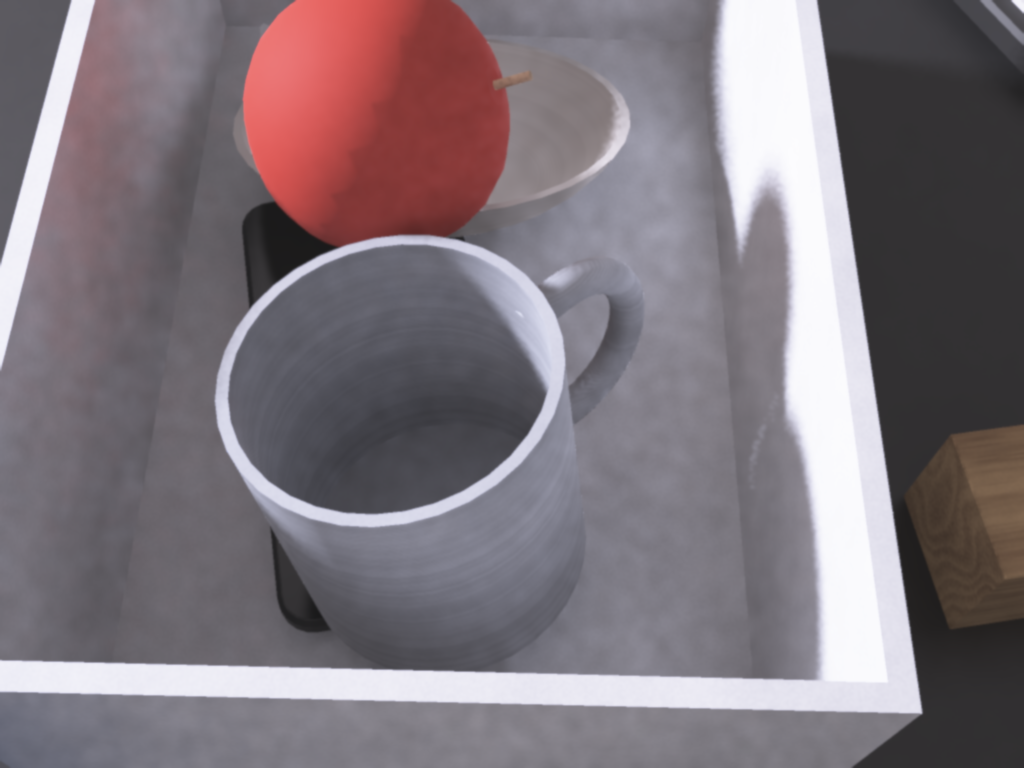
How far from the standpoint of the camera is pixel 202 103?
0.444m

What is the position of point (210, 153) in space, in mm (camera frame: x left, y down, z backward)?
(111, -85, -447)

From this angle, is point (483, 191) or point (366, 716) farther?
point (483, 191)

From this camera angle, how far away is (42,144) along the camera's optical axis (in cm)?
29.9

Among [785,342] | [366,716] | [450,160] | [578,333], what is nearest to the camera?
[366,716]

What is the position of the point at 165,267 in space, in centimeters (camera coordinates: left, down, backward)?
(11.4, -3.8, -40.0)

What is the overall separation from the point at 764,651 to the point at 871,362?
0.121 metres

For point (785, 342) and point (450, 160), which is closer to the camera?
point (450, 160)

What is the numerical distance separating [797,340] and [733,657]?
4.04 inches

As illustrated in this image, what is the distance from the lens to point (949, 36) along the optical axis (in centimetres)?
49.2

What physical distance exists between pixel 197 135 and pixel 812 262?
0.239 metres

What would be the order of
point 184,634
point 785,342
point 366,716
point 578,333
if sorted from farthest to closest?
point 578,333 > point 184,634 > point 785,342 > point 366,716

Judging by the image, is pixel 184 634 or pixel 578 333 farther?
pixel 578 333

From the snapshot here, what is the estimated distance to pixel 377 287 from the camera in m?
0.321

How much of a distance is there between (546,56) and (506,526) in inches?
8.99

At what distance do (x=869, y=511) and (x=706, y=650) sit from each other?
0.118 meters

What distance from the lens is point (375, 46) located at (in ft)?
0.966

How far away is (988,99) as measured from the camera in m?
0.476

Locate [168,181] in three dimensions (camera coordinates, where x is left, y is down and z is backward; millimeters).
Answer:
(114, -67, -401)

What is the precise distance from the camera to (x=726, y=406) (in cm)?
40.2

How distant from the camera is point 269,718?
0.249m

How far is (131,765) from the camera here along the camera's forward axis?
0.292 metres

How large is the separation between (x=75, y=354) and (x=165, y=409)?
0.081 metres
